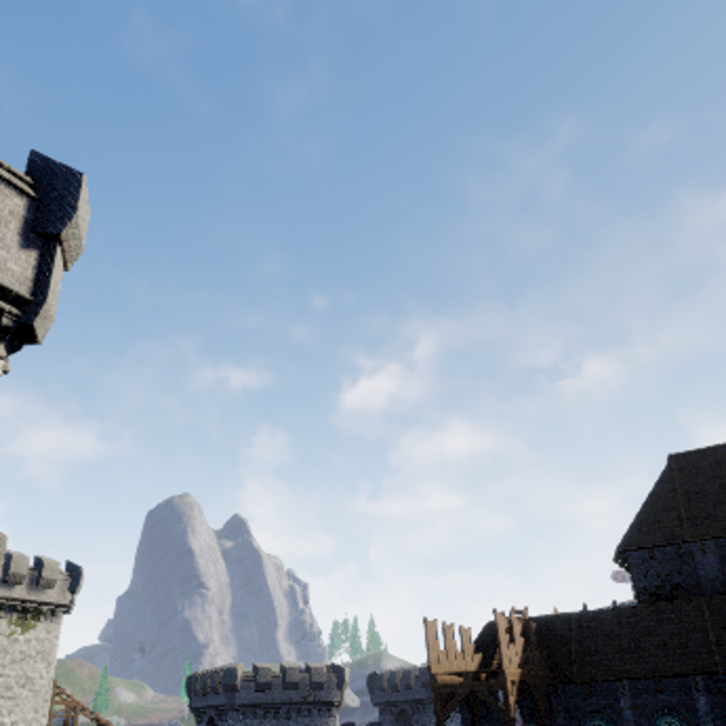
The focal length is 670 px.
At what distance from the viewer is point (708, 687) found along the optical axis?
28962 mm

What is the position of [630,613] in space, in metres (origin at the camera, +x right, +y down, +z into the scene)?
(12.73, 12.02, 32.65)

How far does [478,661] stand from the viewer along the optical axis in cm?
3257

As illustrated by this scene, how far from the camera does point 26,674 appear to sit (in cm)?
4410

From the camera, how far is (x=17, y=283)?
13184 millimetres

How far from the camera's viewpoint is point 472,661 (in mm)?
31900

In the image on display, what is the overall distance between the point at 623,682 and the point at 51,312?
2867 cm

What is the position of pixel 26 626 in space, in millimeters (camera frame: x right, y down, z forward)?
(-23023, 17966, 45038)

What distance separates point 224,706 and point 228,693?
53.3 inches

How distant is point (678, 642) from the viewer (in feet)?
99.7

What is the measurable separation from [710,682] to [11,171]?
105 feet

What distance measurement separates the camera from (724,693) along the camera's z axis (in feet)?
93.8

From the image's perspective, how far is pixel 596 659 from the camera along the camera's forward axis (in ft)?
103

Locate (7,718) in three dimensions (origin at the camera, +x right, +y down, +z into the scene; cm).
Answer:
(-2284, 2281, 4223)

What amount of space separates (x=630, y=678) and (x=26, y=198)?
30.2 metres

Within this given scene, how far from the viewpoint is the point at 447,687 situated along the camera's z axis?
2734 cm
